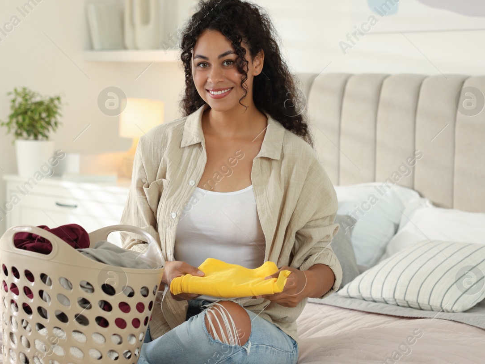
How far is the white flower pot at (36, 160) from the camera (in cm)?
347.1
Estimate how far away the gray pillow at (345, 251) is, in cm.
227.7
